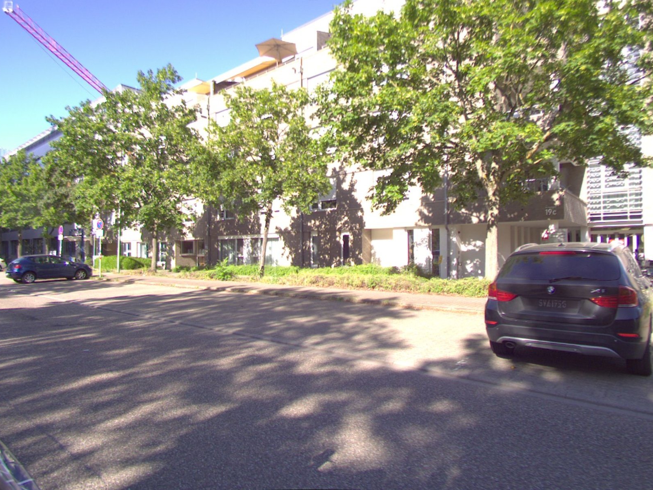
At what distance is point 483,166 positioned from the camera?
13.6 meters

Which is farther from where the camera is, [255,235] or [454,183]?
[255,235]

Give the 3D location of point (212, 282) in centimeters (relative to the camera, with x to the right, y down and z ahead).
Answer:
(-520, 164, 1835)

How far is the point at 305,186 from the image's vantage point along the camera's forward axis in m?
16.2

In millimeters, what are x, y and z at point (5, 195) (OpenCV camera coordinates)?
(-26977, -4046, 33480)

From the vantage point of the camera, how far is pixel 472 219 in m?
17.2

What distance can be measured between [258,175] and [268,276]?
4.14 m

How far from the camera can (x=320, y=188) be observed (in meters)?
16.5

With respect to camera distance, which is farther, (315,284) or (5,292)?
(5,292)

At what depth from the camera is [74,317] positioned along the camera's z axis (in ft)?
32.0

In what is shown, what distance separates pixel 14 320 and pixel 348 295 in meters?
8.45

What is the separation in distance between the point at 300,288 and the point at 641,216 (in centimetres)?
1582

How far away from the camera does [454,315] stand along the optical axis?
9.16 meters

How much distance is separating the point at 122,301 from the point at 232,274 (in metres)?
6.16

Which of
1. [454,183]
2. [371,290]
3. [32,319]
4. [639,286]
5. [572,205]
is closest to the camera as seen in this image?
[639,286]

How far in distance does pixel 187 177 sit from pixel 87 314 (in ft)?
43.9

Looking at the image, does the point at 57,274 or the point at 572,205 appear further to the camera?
the point at 57,274

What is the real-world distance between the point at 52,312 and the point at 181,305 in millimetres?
3263

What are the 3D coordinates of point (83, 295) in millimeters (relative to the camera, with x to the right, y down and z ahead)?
(-9291, 1860, 15310)

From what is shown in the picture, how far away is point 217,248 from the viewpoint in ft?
93.3

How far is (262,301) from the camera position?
12123 millimetres

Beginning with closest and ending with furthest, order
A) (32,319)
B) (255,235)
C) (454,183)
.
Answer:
1. (32,319)
2. (454,183)
3. (255,235)

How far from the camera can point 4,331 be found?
7773 millimetres
